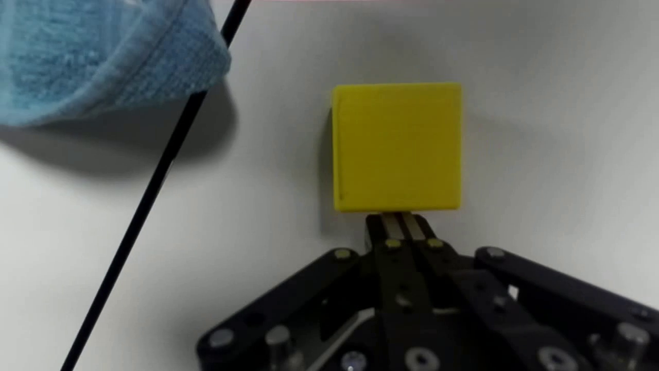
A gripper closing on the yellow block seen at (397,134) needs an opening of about 0.052 m.
